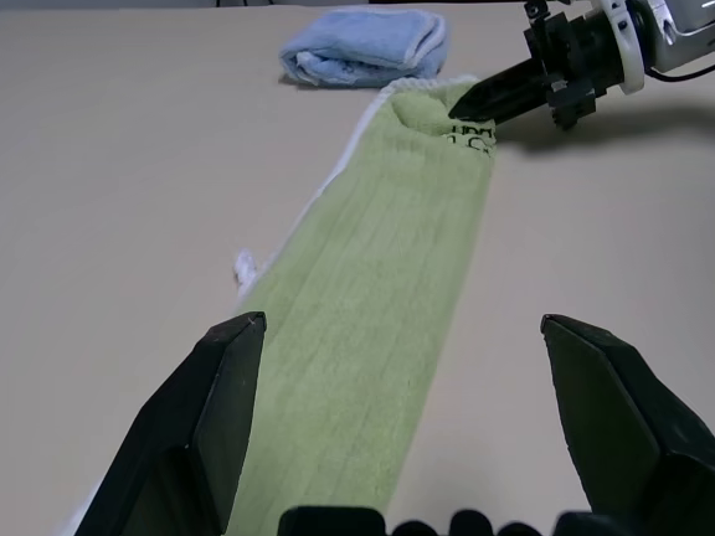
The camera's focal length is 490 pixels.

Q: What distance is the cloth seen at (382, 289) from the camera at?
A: 0.280 m.
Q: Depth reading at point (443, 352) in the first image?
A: 0.246 m.
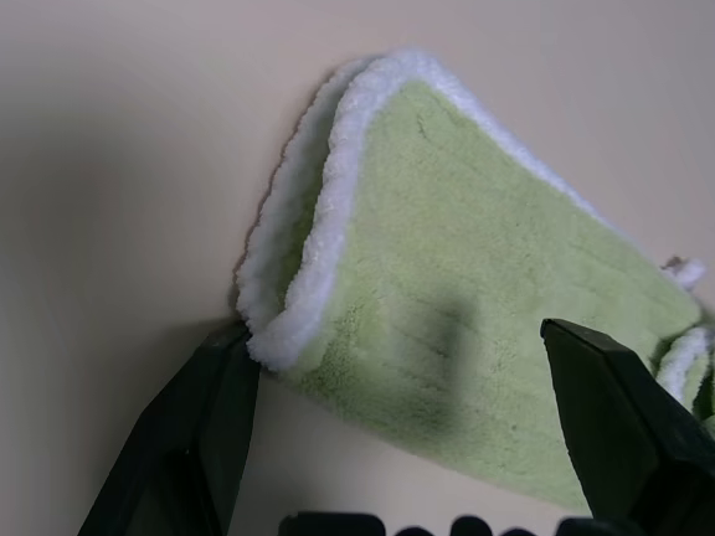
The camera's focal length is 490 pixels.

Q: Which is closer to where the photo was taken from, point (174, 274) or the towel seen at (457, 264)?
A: Point (174, 274).
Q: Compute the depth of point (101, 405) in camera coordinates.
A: 0.098 m.
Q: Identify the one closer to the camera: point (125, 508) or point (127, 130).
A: Point (125, 508).
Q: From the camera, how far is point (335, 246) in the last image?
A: 0.122 m.
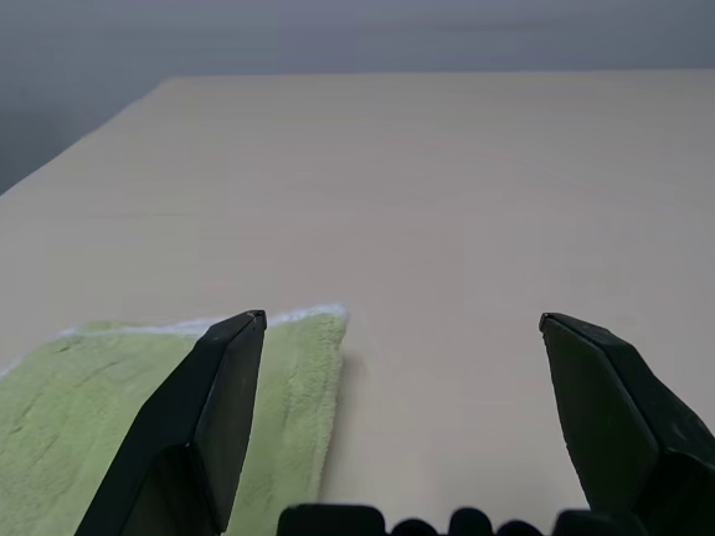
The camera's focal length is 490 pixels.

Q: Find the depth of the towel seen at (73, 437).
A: 0.202 m.
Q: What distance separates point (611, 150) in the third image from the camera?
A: 0.532 m.
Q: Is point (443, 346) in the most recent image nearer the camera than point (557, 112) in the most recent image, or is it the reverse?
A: Point (443, 346) in the most recent image.
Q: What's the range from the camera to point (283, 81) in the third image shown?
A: 0.872 m.
